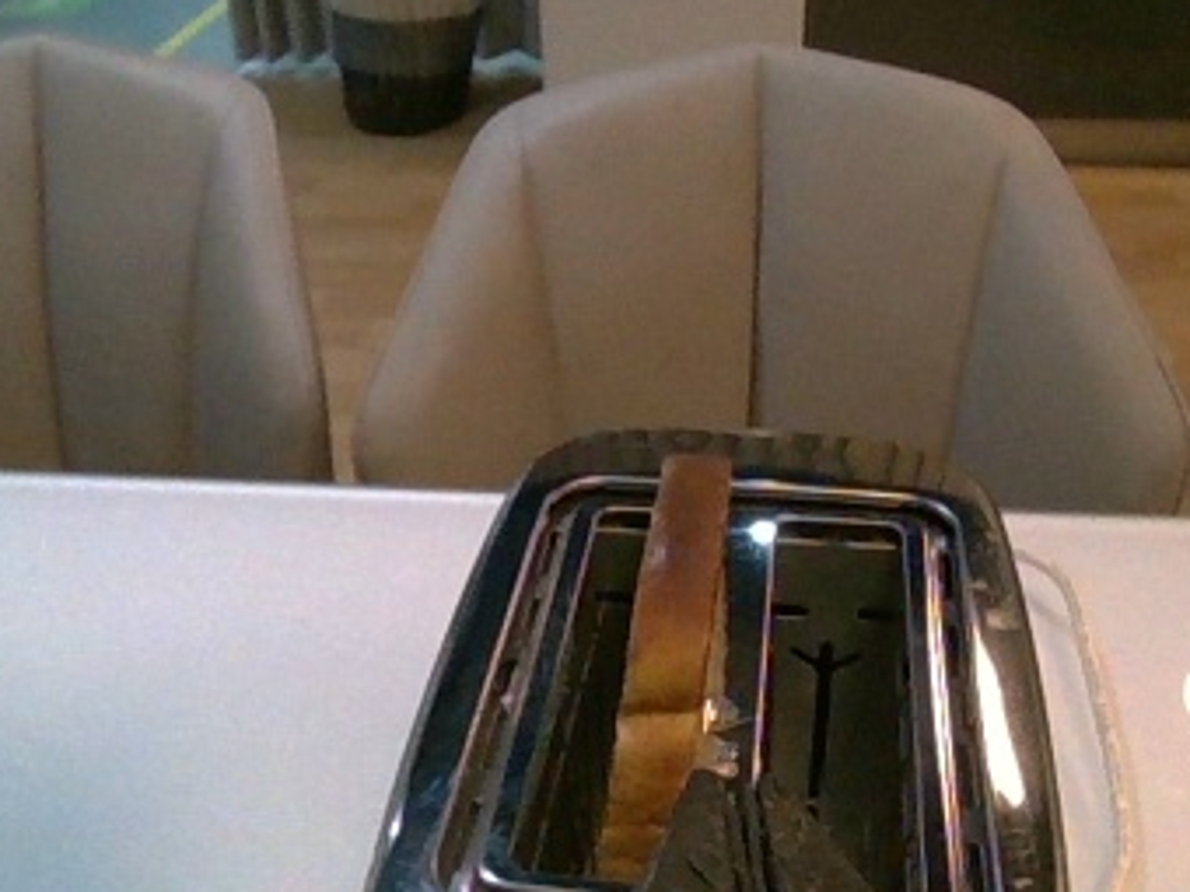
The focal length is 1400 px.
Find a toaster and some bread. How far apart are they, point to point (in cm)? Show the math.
Toaster: at (1002, 806), depth ≈ 31.5 cm
Bread: at (673, 596), depth ≈ 33.2 cm
Difference across the image ≈ 8.7 cm
Depth difference = 33.2 - 31.5 = 1.7 cm
Straight-line distance = sqrt(difference across the image^2 + depth difference^2) = sqrt(8.7^2 + 1.7^2) = 8.9 cm
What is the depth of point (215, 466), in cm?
93.4
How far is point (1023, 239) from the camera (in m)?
0.86
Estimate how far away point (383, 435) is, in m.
0.83
